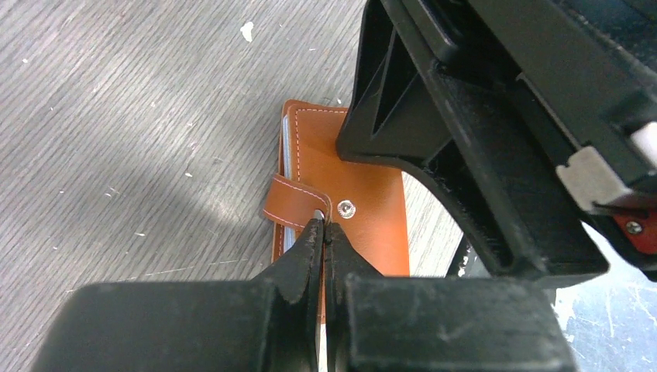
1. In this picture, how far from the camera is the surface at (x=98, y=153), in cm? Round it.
About 15 centimeters.
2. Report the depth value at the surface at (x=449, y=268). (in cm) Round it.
About 23 centimeters.
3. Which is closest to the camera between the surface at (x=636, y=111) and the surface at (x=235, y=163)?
The surface at (x=636, y=111).
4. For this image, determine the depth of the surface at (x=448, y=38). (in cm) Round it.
About 8 centimeters.
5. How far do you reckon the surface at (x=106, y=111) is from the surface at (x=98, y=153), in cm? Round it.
About 2 centimeters.
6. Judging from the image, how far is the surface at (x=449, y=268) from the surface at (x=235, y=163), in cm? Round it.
About 16 centimeters.
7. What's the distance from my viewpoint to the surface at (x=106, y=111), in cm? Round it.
About 15 centimeters.
